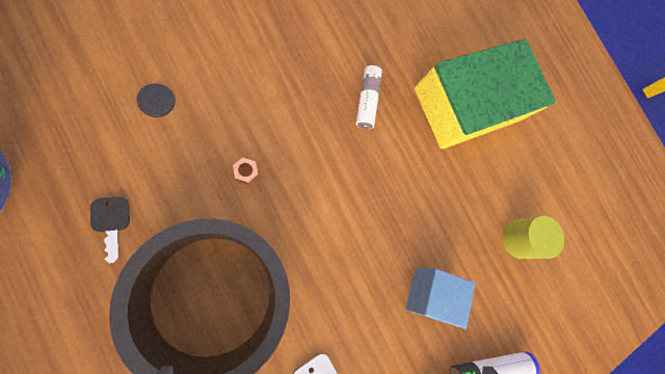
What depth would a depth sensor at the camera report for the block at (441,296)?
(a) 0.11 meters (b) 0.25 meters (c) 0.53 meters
b
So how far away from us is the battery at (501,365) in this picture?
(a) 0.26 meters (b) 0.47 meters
a
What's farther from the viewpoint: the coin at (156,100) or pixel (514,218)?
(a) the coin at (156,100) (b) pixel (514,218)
b
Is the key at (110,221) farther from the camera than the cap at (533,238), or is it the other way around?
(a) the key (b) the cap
b
